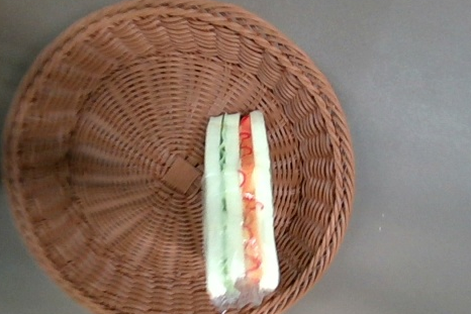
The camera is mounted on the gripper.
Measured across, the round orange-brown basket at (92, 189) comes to 11.2 inches.
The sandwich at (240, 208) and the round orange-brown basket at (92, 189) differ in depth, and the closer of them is the sandwich.
